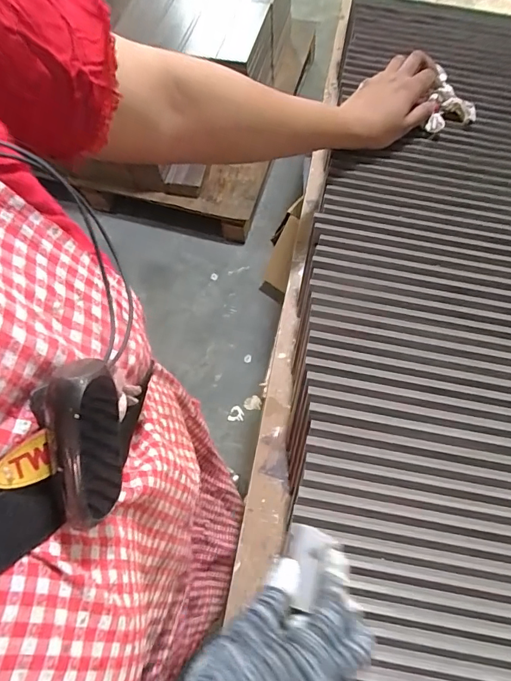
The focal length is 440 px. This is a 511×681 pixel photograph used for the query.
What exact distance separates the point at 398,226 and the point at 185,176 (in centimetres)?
125.5

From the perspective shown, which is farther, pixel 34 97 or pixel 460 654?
pixel 460 654

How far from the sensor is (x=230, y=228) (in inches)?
65.41

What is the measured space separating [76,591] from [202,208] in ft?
5.211

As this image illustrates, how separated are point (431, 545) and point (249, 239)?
146.3 centimetres

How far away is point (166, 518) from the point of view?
26.4 cm

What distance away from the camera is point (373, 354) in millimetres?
444

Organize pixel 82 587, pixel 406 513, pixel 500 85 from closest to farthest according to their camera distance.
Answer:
pixel 82 587 → pixel 406 513 → pixel 500 85

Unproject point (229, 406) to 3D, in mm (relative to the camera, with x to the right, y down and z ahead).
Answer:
(-84, 220, 1447)

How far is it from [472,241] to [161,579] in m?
0.462

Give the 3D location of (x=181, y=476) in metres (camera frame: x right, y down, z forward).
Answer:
(-0.046, 0.085, 0.274)

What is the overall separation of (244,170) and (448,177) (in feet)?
4.195

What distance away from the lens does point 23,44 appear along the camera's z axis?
0.734 feet

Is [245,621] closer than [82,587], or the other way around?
[82,587]

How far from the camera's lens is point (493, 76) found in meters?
0.594

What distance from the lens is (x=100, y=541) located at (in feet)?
0.644

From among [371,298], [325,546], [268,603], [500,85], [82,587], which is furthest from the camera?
[500,85]

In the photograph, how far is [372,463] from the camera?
0.404 metres

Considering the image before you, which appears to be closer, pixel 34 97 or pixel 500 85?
pixel 34 97

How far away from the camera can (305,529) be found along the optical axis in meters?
0.350

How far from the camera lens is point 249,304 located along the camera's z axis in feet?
5.273

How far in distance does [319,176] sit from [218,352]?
946 mm

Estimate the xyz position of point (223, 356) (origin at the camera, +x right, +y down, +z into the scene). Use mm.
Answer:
(-109, 56, 1529)
